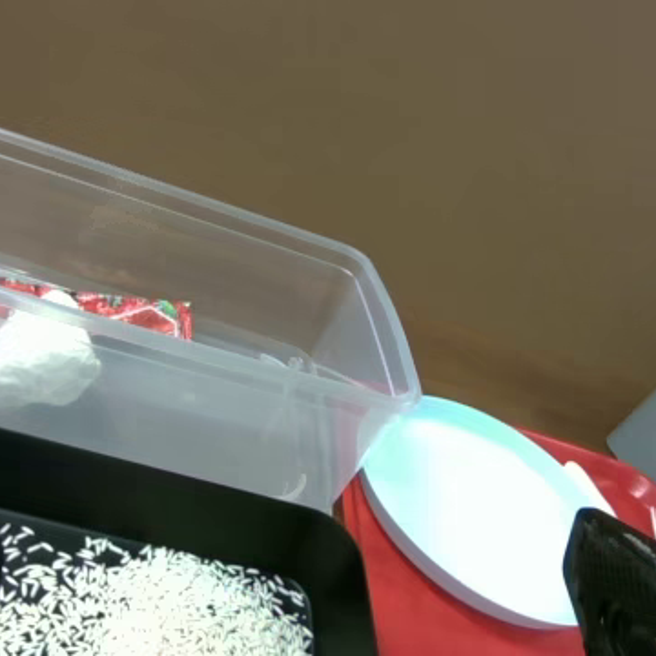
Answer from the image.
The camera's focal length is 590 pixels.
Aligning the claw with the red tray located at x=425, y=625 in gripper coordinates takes 2.9in right and 7.7in down.
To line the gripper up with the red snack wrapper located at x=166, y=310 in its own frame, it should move 3.3in left and 4.0in down.
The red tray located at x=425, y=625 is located 9.7in from the end effector's fingertips.
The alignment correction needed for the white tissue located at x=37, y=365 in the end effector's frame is 4.2in left and 2.2in down.
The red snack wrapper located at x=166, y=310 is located 13.5in from the end effector's fingertips.
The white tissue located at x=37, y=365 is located 7.7in from the end effector's fingertips.
